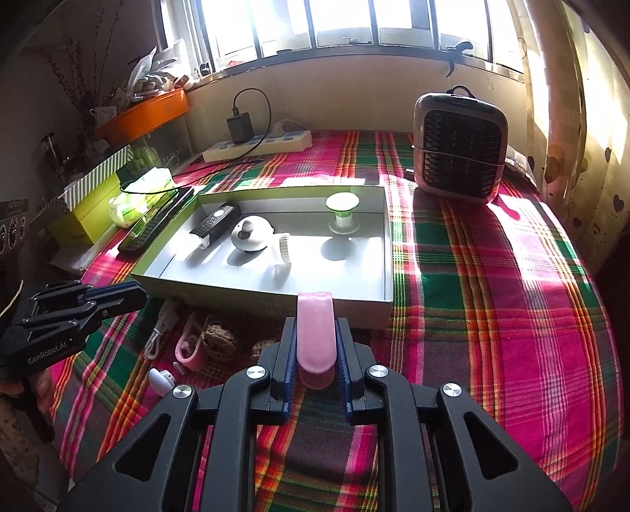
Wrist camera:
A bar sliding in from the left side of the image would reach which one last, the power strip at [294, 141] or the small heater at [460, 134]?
the small heater

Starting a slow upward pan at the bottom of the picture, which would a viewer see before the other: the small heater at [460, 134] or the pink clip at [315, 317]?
the pink clip

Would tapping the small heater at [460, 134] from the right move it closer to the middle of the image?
yes

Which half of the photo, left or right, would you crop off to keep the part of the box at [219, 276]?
right

